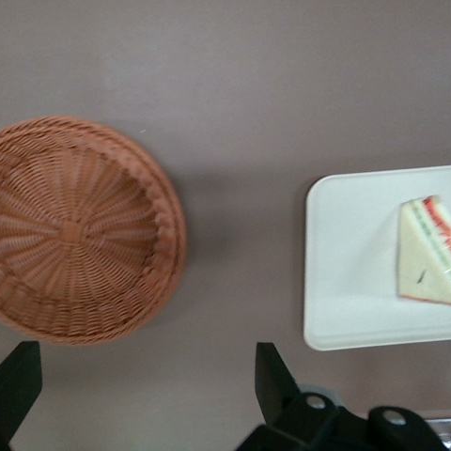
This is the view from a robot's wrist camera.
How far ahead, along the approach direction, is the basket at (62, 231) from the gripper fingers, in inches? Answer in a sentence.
It's 12.9 inches.

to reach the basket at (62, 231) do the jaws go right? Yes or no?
no

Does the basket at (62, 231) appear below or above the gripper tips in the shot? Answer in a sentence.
The basket at (62, 231) appears above the gripper tips in the shot.

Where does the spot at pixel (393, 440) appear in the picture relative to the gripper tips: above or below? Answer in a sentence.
The spot at pixel (393, 440) appears below the gripper tips in the picture.

